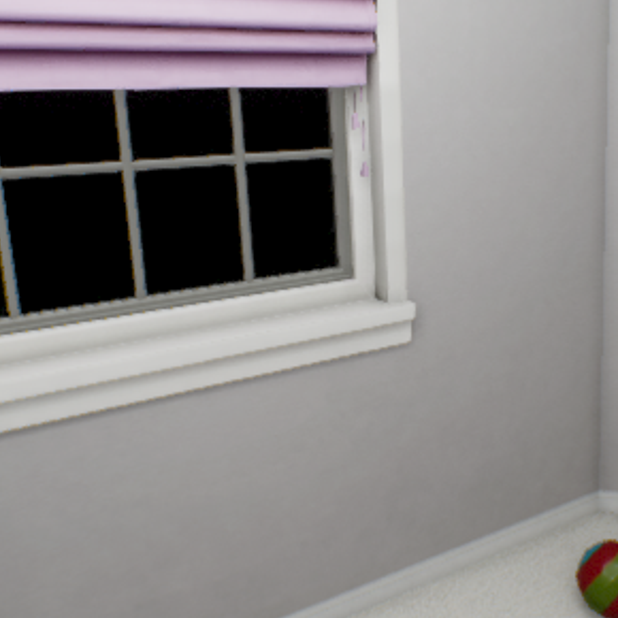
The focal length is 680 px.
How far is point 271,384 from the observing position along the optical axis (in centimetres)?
170

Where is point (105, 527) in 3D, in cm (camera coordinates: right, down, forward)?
(-43, 47, 163)

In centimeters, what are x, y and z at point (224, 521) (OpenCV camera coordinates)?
(-19, 50, 174)

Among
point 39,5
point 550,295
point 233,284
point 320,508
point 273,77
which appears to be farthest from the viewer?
point 550,295

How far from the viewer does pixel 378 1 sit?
1.57m

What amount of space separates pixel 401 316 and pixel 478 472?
1.97 feet

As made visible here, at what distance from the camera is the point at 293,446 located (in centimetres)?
176

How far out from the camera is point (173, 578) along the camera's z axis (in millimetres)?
1720

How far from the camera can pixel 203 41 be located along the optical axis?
4.76 ft

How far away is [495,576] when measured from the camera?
6.68ft

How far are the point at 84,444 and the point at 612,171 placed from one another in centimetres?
162

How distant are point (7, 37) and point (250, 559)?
51.1 inches

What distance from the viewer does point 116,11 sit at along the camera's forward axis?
4.44 feet

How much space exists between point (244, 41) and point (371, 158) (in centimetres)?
44

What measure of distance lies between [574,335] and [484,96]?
0.81m

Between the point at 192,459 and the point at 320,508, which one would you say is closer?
the point at 192,459

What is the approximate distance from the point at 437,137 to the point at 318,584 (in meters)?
1.22

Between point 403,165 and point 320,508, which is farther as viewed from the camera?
point 320,508

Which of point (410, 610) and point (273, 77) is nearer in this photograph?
point (273, 77)

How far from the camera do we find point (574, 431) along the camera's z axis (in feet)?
7.08

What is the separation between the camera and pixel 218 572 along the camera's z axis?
1.76m

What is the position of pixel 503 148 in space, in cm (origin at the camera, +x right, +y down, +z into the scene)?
(55, -45, 181)

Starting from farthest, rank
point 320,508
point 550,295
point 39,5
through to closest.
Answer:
point 550,295
point 320,508
point 39,5
